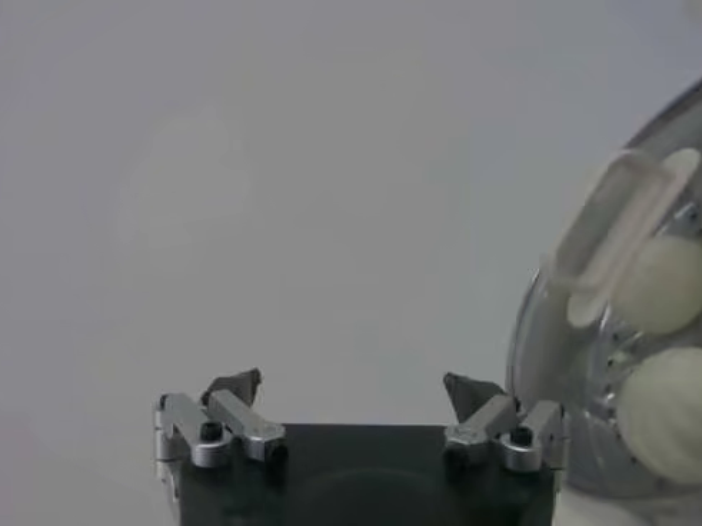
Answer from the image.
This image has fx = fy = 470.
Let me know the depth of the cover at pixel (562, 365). The camera is 375 millimetres from the cover at pixel (562, 365).
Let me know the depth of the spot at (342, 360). The camera is 596 millimetres from the spot at (342, 360).
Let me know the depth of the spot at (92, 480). The camera is 574 millimetres from the spot at (92, 480).
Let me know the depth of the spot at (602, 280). The camera is 393 millimetres from the spot at (602, 280).
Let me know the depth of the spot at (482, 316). The camera is 603 millimetres from the spot at (482, 316).
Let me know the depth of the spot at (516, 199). The camera is 595 millimetres from the spot at (516, 199).
